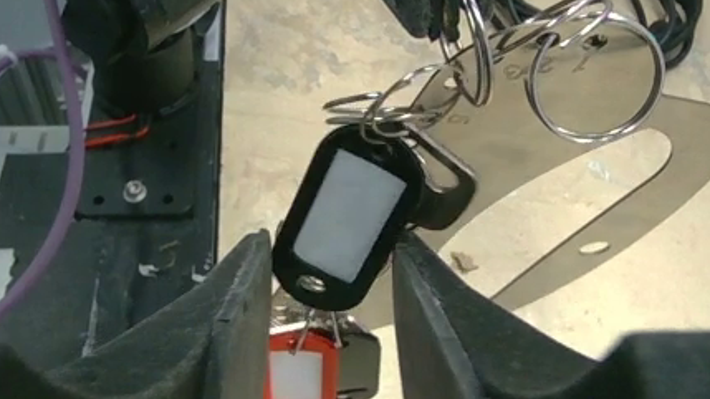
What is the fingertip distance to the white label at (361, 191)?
1.7 cm
